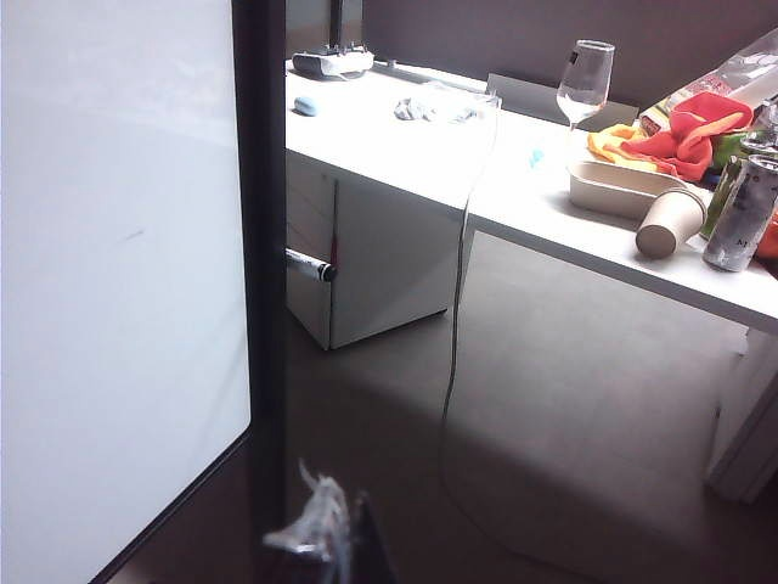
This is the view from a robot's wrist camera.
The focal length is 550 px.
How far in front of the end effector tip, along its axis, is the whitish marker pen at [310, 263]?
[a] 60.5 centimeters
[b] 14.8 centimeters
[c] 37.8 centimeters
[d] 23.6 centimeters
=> c
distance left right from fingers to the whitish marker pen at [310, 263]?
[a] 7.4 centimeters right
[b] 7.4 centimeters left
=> b
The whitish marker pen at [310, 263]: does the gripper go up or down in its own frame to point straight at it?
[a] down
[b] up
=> a
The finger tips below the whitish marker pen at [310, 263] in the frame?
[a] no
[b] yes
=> b
